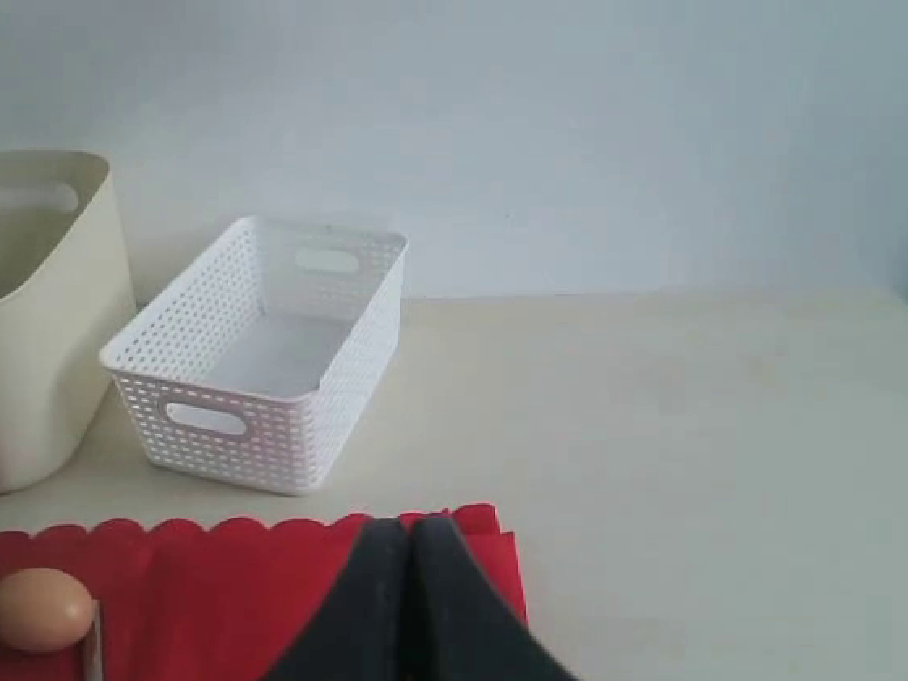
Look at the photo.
Question: how far to the red cloth located at (x=203, y=607) from the fingertips
Answer in cm.
Answer: around 36.0 centimeters

Question: Distance of the egg located at (x=38, y=607) from the gripper fingertips in cm?
Answer: around 35.8 centimeters

